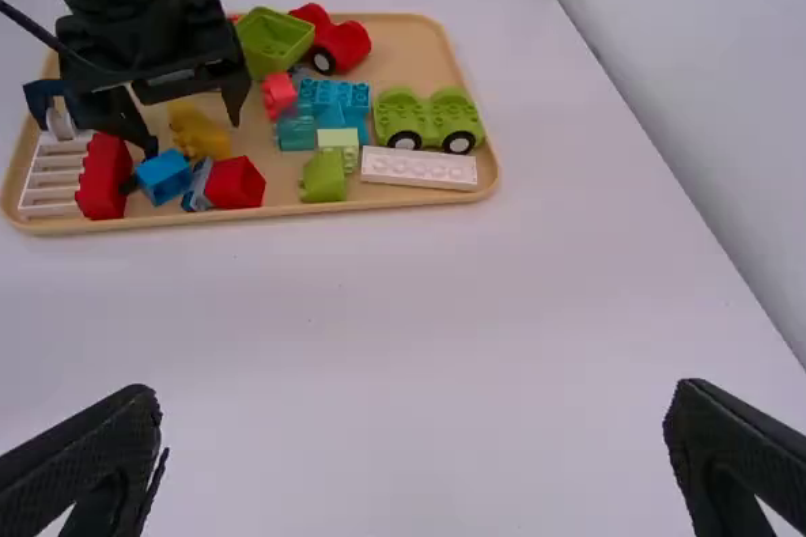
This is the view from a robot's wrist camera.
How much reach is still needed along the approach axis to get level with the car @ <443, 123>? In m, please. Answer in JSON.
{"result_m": 0.382}
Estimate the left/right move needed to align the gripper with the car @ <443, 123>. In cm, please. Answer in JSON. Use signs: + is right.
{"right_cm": 2.4}
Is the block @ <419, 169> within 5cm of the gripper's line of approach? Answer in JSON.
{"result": false}
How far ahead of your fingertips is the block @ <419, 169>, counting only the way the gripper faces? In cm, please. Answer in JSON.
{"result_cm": 34.4}
